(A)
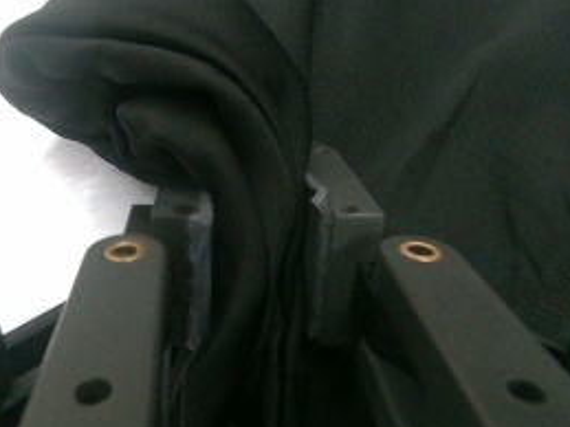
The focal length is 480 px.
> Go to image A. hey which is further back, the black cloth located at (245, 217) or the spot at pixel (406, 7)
The spot at pixel (406, 7) is further.
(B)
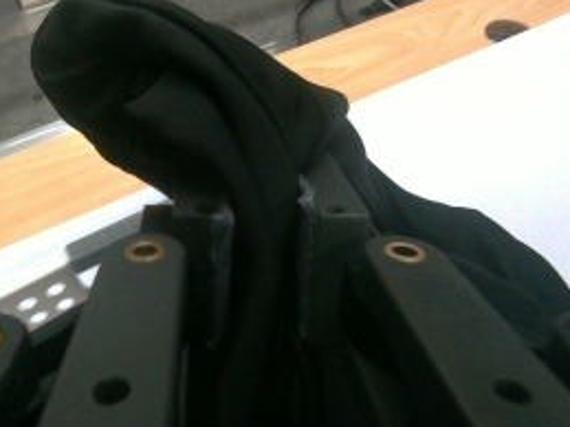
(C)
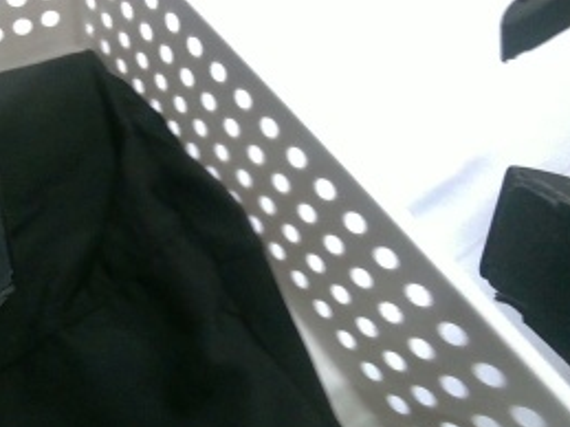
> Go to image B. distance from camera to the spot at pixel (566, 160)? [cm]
I'd say 40.3 centimetres.
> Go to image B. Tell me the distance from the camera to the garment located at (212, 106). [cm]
Roughly 9.8 centimetres from the viewpoint.
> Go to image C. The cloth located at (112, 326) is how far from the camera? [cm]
Somewhere near 17.0 centimetres.
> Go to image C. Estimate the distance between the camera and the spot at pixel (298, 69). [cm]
Looks like 30.6 centimetres.
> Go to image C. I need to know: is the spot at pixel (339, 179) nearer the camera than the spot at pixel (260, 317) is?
yes
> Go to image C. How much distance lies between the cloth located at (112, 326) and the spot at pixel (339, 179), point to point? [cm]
approx 9.8 centimetres
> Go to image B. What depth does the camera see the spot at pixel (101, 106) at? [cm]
About 10.3 centimetres from the camera.
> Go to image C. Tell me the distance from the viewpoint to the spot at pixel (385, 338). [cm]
About 17.5 centimetres from the camera.
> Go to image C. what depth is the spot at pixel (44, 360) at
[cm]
15.7 centimetres.
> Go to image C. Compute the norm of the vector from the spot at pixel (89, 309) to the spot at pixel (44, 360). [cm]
~2.3 centimetres
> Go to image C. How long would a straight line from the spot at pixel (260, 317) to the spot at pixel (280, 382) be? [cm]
About 2.6 centimetres, straight-line.
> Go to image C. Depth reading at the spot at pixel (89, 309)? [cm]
Looks like 17.0 centimetres.
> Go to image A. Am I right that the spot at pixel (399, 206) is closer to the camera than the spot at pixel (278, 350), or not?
no
